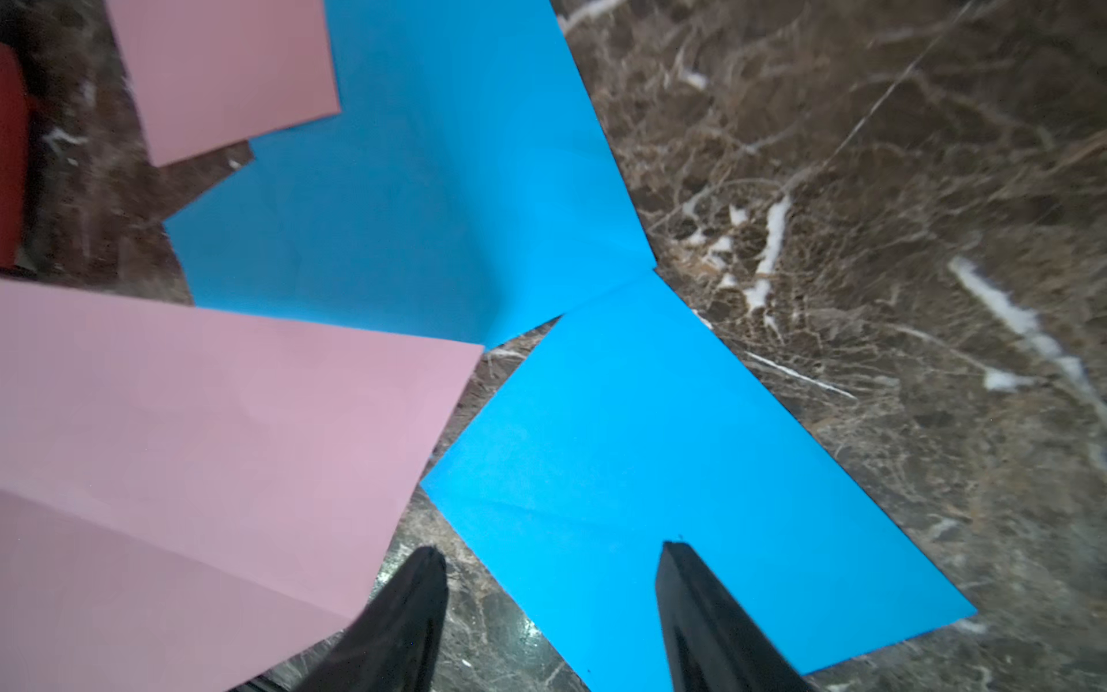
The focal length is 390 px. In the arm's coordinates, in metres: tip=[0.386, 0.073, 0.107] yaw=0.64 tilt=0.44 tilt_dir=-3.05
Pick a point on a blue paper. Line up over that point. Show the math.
Blue paper: pixel (632, 443)
Where the gripper would land: (630, 409)
Error right in the image ≈ 0.002 m
Error up in the image ≈ -0.016 m
Image right, in the arm's axes = (cos(yaw), sin(yaw)) = (cos(0.64), sin(0.64)) = (0.802, 0.597)
Image up, in the arm's axes = (-sin(yaw), cos(yaw)) = (-0.597, 0.802)
Move = error right × image right + error up × image up = 0.002 × (0.802, 0.597) + (-0.016) × (-0.597, 0.802) = (0.011, -0.012) m
Target = tip + move = (0.386, 0.073) + (0.011, -0.012) = (0.397, 0.061) m
Distance to move = √(0.011² + (-0.012)²) = 0.016 m
Lined up to begin with (within 0.02 m)? 0.016 < 0.02, so yes
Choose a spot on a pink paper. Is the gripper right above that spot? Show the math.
Pink paper: pixel (228, 63)
Where the gripper would land: (630, 409)
Error right in the image ≈ -0.247 m
Error up in the image ≈ 0.168 m
Image right, in the arm's axes = (cos(yaw), sin(yaw)) = (cos(0.64), sin(0.64)) = (0.802, 0.597)
Image up, in the arm's axes = (-sin(yaw), cos(yaw)) = (-0.597, 0.802)
Move = error right × image right + error up × image up = -0.247 × (0.802, 0.597) + 0.168 × (-0.597, 0.802) = (-0.298, -0.013) m
Target = tip + move = (0.386, 0.073) + (-0.298, -0.013) = (0.088, 0.060) m
Distance to move = √((-0.298)² + (-0.013)²) = 0.298 m
Lined up (within 0.02 m)? 0.298 ≥ 0.02, so no
